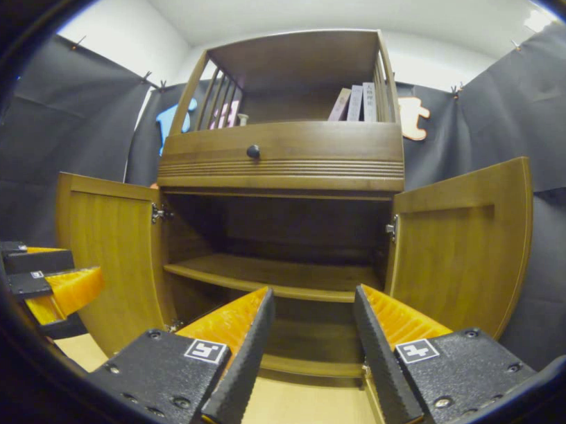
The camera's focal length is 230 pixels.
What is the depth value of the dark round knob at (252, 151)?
around 13.6 inches
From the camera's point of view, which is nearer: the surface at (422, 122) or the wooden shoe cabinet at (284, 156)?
the wooden shoe cabinet at (284, 156)
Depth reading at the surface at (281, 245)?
around 26.6 inches
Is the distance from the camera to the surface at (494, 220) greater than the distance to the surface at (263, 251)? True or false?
false
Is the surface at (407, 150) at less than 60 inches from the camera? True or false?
true
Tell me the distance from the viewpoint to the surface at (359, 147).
around 12.1 inches
